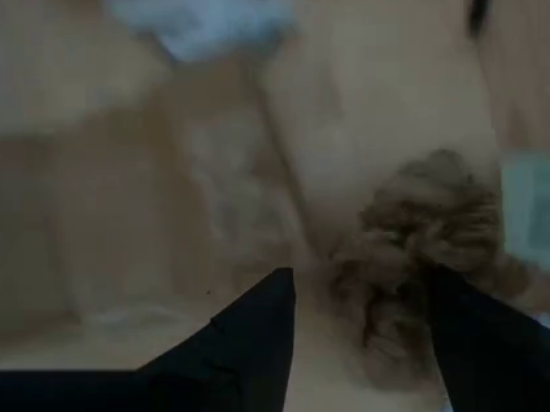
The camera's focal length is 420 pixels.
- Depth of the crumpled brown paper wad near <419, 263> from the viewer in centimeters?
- About 11.5 centimeters from the camera.
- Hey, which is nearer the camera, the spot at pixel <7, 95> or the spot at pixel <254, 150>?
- It's the spot at pixel <254, 150>.
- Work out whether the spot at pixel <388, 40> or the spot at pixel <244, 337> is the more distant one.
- The spot at pixel <388, 40> lies farther out.
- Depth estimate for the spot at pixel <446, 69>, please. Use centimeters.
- Close to 12.0 centimeters.
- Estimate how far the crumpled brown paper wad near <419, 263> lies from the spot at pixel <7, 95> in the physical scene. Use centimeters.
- I'd say 14.6 centimeters.
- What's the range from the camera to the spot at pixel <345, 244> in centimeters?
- Roughly 12.4 centimeters from the viewpoint.
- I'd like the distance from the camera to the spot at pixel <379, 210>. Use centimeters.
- Its depth is about 12.2 centimeters.
